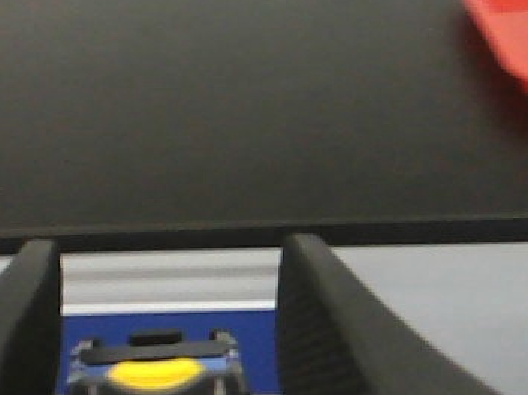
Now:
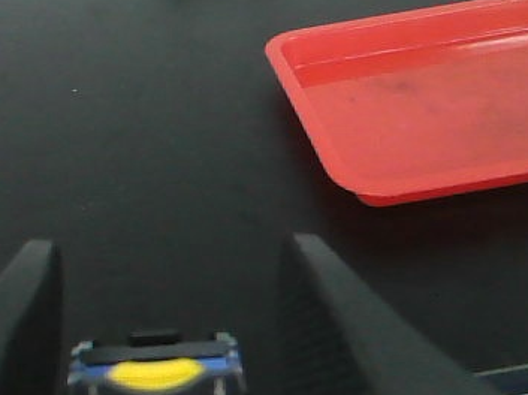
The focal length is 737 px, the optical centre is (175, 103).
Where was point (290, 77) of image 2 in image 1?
[476, 0]
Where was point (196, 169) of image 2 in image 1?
[385, 64]
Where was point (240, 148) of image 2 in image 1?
[424, 52]
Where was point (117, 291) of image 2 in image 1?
[319, 137]
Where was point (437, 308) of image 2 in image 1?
out of view
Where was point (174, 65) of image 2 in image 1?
out of view
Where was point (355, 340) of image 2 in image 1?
on the gripper
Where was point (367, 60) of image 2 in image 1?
out of view
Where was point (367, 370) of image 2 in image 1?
on the gripper
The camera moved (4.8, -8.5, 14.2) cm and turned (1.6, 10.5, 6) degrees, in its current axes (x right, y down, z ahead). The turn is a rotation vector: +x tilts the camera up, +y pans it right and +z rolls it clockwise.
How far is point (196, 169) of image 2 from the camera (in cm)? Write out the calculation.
In image 1: (385, 64)
Lens distortion: small
Corrected for the turn = (385, 64) rotated by (-1.6, -10.5, -6) degrees = (241, 72)
Disparity in y = 72 - 169 = -97 px
Pixels from centre = 72 - 103 = -31 px
Depth = (focal length * move down - pixels from centre * move ahead) / disparity = (737 * (-8.5) - (-31) * 14.2) / (-97) = (-6264.5 - (-440.2)) / (-97) = -5824.3 / (-97) = 60.0 cm
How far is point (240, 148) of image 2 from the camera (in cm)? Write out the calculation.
In image 1: (424, 52)
Lens distortion: small
Corrected for the turn = (424, 52) rotated by (-1.6, -10.5, -6) degrees = (275, 57)
Disparity in y = 57 - 148 = -91 px
Pixels from centre = 57 - 103 = -46 px
Depth = (focal length * move down - pixels from centre * move ahead) / disparity = (737 * (-8.5) - (-46) * 14.2) / (-91) = (-6264.5 - (-653.2)) / (-91) = -5611.3 / (-91) = 61.7 cm
